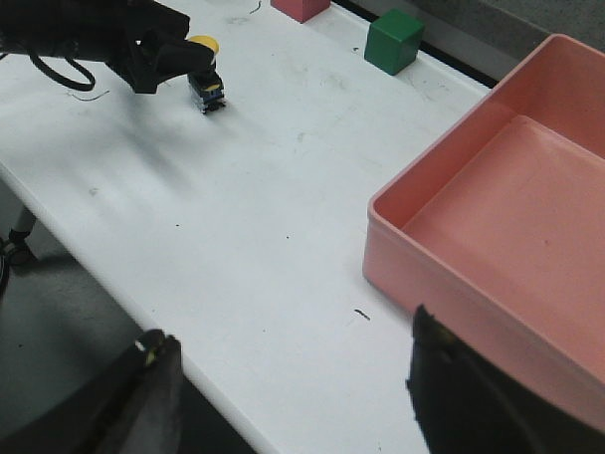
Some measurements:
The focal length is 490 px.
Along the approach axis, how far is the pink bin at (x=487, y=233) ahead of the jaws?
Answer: Around 0.346 m to go.
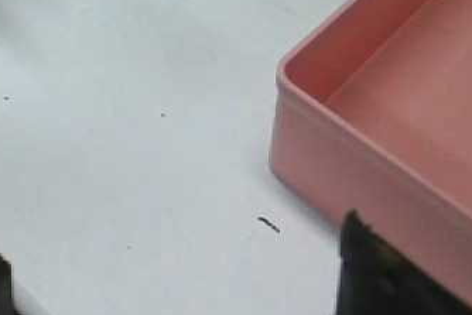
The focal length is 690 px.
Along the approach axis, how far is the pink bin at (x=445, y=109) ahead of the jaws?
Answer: Around 0.347 m to go.
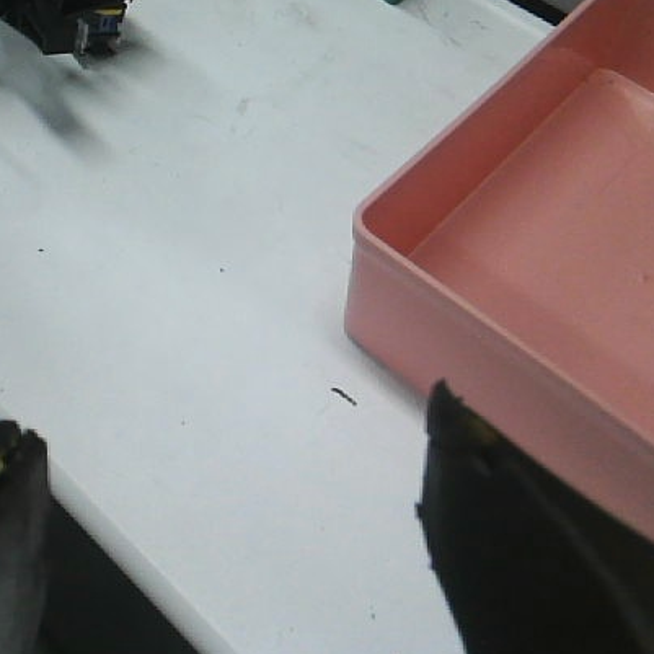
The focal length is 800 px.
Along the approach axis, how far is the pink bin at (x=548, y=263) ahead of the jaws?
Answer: Around 0.346 m to go.
